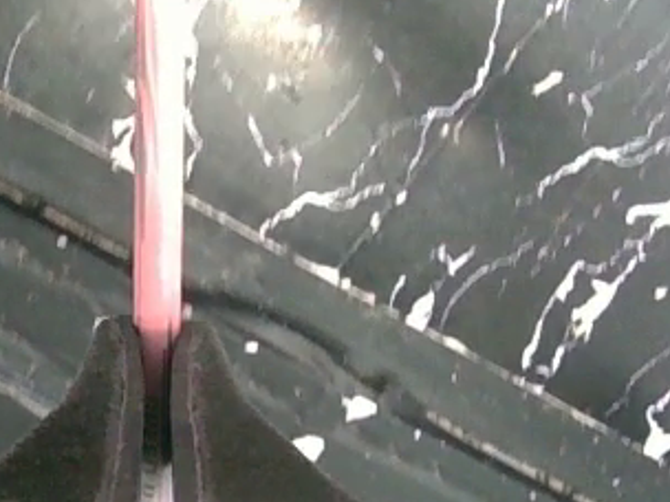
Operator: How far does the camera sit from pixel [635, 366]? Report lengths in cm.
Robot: About 34.9 cm from the camera.
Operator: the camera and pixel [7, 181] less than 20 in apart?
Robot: yes
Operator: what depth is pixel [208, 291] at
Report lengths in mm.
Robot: Looks like 327 mm.
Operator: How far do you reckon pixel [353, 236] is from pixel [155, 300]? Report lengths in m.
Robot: Around 0.185 m.
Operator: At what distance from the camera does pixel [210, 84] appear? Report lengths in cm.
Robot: About 28.4 cm.
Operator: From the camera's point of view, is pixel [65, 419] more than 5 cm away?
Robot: yes
